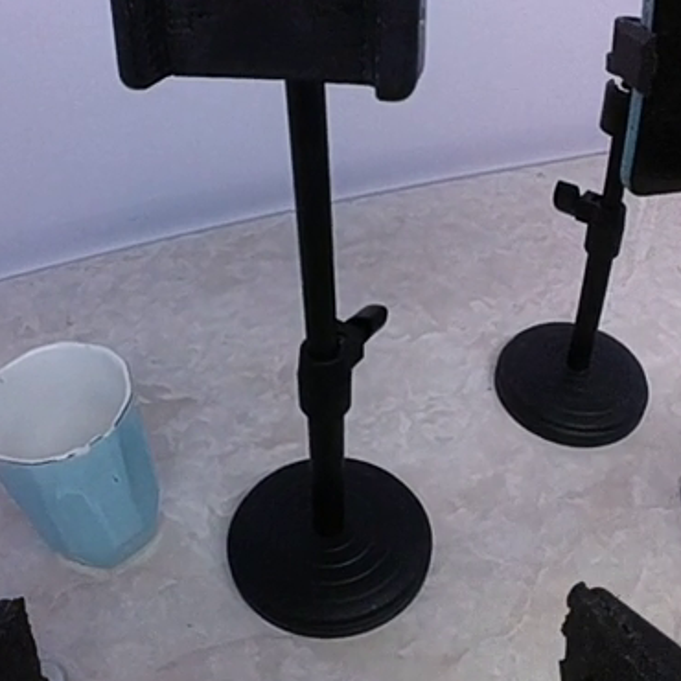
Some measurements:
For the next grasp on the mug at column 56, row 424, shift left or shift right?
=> Left
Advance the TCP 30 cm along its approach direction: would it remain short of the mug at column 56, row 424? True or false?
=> False
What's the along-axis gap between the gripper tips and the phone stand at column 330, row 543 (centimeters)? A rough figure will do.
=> 18 cm
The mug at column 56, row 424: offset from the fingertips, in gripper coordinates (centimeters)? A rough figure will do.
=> Left by 13 cm; down by 12 cm; forward by 22 cm
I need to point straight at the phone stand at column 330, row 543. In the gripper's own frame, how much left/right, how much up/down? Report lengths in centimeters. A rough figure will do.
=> Right by 2 cm; down by 17 cm
